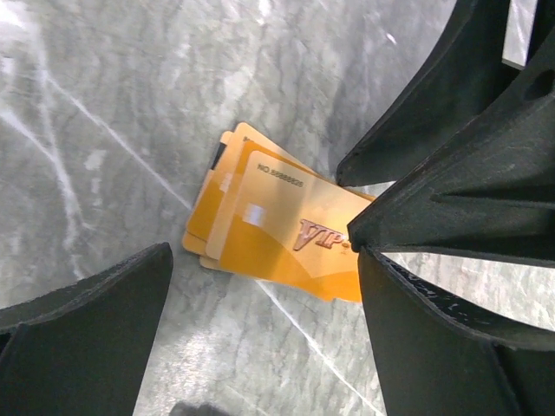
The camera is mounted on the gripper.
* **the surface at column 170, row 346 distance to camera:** 15.5 centimetres
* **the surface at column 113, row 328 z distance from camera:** 9.9 centimetres
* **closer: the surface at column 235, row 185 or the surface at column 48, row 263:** the surface at column 48, row 263
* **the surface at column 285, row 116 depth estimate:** 18.2 centimetres
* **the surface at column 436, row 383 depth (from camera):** 7.6 centimetres
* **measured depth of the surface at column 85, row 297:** 8.9 centimetres
